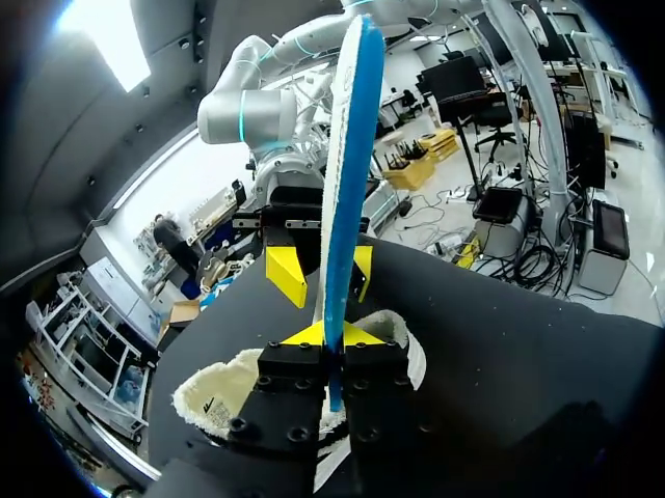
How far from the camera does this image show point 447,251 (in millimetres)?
1206

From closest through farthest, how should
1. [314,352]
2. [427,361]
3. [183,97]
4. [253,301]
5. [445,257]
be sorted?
1. [314,352]
2. [427,361]
3. [253,301]
4. [445,257]
5. [183,97]

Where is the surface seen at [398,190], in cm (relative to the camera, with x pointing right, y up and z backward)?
(62.4, 52.0, -204.5)

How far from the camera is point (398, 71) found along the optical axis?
182.69 inches

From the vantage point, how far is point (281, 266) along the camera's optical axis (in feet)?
0.450

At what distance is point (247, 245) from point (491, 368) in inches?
55.63

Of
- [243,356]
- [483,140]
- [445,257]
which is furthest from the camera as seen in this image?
[483,140]

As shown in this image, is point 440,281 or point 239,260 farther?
point 239,260

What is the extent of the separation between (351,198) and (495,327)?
0.584ft

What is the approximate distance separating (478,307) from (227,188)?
15.331 feet

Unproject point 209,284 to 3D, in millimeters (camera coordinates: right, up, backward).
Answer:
(-735, -244, -1127)

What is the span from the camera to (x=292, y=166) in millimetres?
268

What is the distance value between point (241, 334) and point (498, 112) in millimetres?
2431

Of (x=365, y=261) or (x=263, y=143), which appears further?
(x=263, y=143)

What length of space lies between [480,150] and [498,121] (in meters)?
0.525

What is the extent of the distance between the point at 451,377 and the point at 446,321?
57mm

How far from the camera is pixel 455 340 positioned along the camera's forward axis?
159 millimetres

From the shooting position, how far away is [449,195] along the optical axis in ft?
5.444

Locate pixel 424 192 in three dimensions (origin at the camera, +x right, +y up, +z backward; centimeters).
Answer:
(85.3, 48.6, -192.9)

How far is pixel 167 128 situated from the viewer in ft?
9.464

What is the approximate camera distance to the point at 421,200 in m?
1.848

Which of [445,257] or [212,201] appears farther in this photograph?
[212,201]

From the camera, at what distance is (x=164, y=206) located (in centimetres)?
355.2
